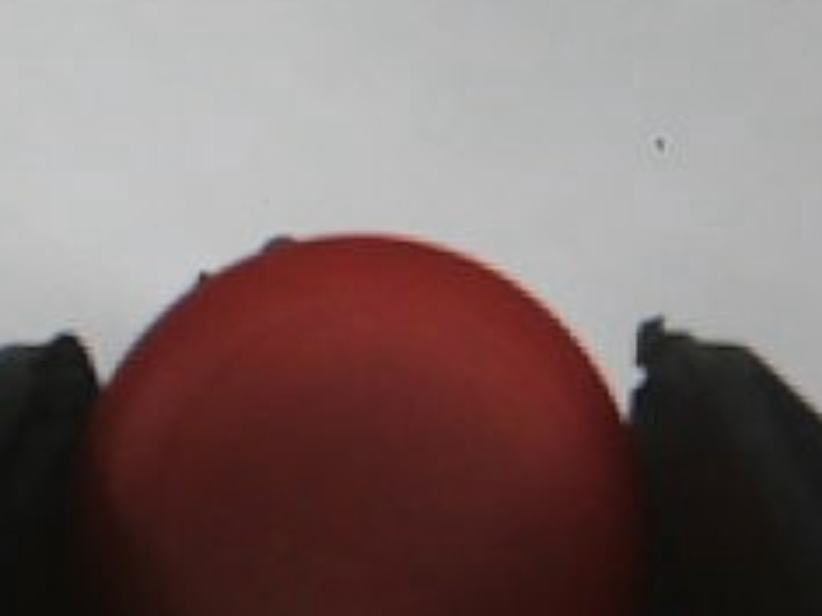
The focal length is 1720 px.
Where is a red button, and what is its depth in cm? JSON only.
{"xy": [358, 537], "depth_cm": 10.1}
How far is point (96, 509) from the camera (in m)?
0.10
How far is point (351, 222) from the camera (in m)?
0.29
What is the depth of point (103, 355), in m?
0.28
